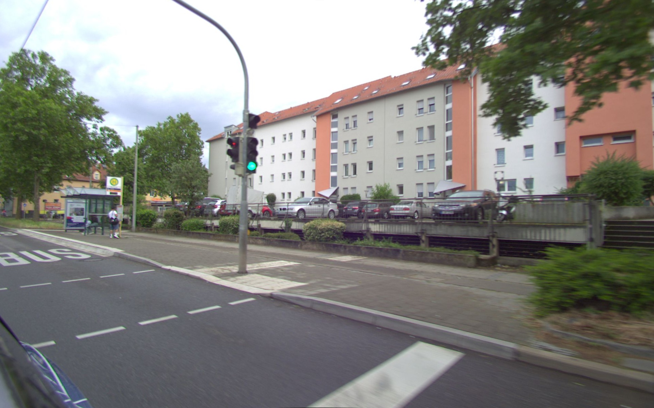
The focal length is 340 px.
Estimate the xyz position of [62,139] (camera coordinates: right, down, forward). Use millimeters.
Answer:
(-21336, -5087, 27911)

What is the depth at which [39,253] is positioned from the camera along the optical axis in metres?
12.4

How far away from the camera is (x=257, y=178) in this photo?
51.0m

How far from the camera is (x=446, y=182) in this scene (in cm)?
3073

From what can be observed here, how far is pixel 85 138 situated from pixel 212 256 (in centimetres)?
2600

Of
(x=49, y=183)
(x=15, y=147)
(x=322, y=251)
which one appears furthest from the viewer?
(x=49, y=183)

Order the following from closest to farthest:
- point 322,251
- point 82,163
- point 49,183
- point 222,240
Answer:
point 322,251 → point 222,240 → point 82,163 → point 49,183

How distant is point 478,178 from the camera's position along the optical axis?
30.2 m

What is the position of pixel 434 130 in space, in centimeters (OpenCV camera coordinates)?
(1062, -668, 3207)

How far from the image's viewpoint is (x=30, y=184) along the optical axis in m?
33.2

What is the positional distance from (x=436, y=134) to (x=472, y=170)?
4.92 meters

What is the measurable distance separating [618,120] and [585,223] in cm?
1955

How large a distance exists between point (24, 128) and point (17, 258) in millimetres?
19796

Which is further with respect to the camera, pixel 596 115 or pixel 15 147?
pixel 15 147

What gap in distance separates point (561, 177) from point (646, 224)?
634 inches

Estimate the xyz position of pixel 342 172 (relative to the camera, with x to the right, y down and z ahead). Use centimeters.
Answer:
(236, -339, 3913)

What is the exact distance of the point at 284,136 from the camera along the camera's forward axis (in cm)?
4769

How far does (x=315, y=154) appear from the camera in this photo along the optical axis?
144 feet

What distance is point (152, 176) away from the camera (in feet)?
171

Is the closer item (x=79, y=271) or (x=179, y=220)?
(x=79, y=271)

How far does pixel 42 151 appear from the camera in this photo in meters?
27.4

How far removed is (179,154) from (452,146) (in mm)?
43593

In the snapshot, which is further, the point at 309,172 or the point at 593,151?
the point at 309,172
